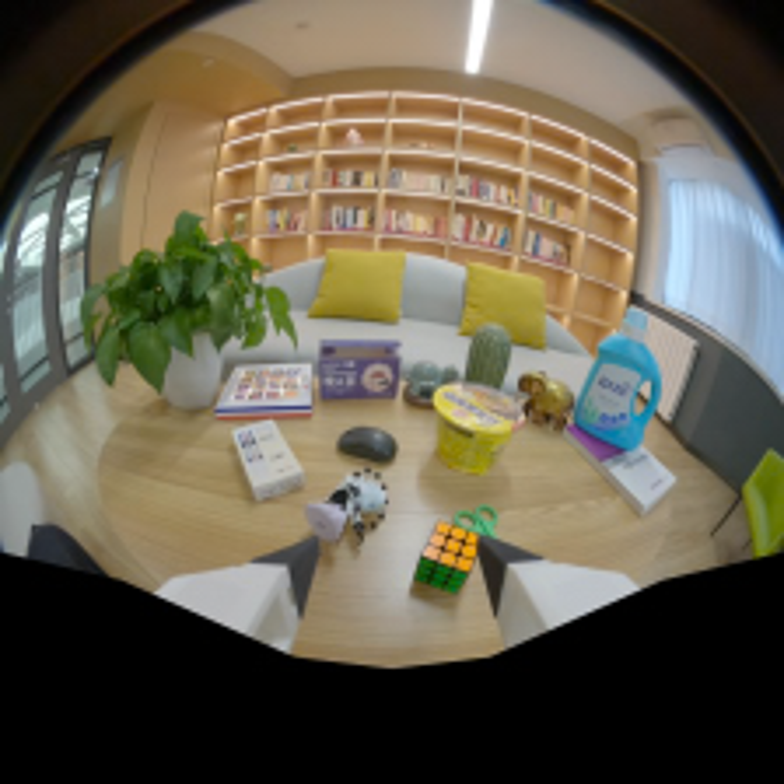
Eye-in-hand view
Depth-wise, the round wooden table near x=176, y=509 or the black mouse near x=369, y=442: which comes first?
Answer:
round wooden table
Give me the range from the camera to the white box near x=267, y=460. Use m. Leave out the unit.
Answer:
0.406
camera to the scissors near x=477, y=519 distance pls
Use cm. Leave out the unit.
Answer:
36.9
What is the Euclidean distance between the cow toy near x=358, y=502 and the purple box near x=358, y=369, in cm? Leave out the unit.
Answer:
31.2
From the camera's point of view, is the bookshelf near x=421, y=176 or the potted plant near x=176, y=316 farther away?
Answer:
bookshelf
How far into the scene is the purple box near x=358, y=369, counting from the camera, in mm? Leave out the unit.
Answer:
600
